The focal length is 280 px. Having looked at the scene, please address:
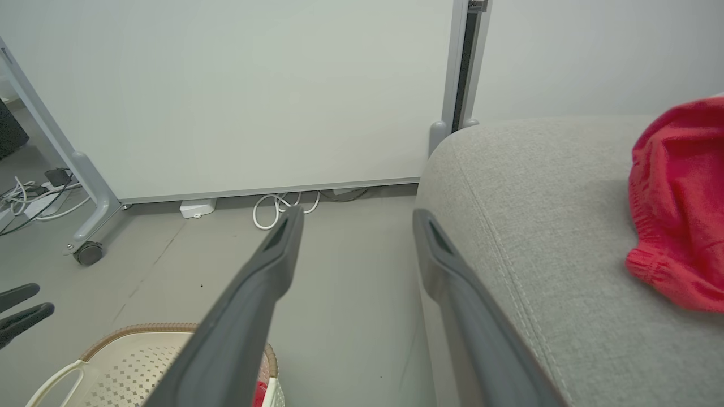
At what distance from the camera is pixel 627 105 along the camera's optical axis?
64.1 cm

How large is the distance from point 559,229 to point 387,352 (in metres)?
0.382

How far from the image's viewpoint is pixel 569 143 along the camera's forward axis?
310 mm

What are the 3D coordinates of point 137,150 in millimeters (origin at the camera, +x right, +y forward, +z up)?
(-579, 701, 134)

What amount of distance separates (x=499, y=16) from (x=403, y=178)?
0.418 m

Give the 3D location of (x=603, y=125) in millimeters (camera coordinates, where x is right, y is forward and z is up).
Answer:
(309, 339, 97)

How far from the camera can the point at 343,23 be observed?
1.770ft

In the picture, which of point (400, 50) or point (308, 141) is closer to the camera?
point (400, 50)

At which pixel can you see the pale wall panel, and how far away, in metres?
[225, 84], 0.607 metres

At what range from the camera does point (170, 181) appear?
76.3 centimetres

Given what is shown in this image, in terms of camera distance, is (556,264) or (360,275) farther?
(360,275)

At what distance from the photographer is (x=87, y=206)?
917 mm

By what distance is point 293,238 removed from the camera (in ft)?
0.295

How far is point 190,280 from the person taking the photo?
640 mm

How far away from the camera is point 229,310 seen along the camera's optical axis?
0.064m

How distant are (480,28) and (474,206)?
0.460 m

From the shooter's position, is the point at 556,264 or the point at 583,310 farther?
the point at 556,264

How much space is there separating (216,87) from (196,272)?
0.436 meters
